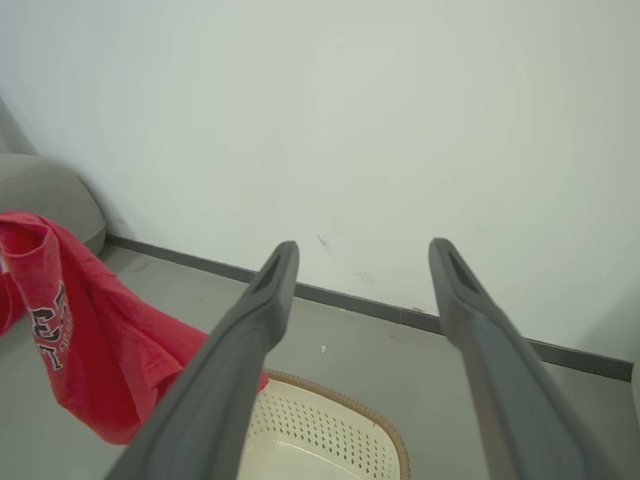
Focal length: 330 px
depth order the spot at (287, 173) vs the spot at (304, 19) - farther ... the spot at (287, 173)
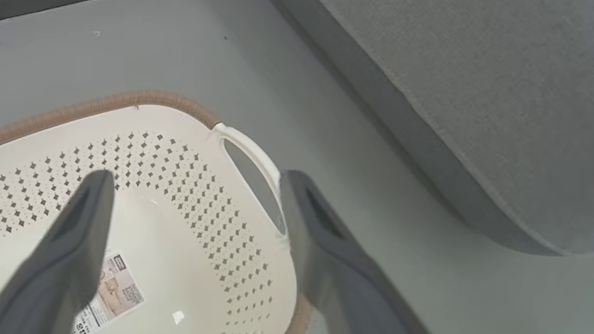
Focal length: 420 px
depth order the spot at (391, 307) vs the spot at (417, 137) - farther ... the spot at (417, 137)
